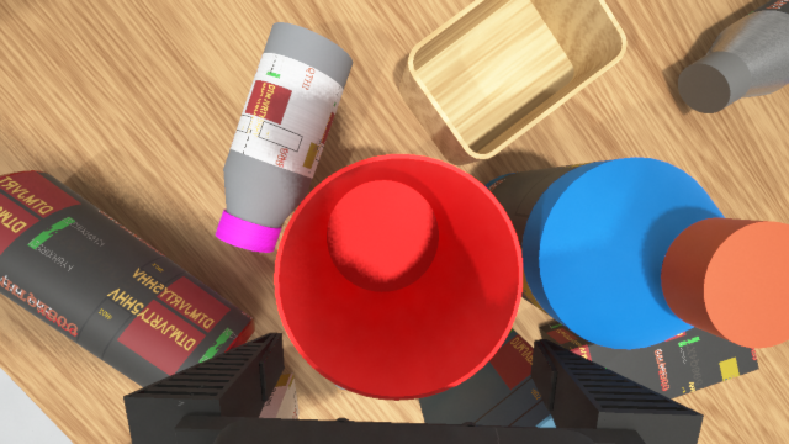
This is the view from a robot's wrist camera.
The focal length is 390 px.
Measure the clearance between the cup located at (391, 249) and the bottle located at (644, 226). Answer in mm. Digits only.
12

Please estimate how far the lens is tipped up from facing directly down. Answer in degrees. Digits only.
6

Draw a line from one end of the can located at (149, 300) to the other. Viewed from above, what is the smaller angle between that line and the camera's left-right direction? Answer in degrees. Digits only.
38

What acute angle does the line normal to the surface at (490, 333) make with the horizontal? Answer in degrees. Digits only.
0

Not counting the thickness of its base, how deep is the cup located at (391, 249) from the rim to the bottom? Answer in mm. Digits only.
114

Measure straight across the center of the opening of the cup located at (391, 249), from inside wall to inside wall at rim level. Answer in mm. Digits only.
71

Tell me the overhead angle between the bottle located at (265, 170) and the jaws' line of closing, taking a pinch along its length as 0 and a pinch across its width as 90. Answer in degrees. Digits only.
71

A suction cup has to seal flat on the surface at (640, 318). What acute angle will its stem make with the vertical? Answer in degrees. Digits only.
55

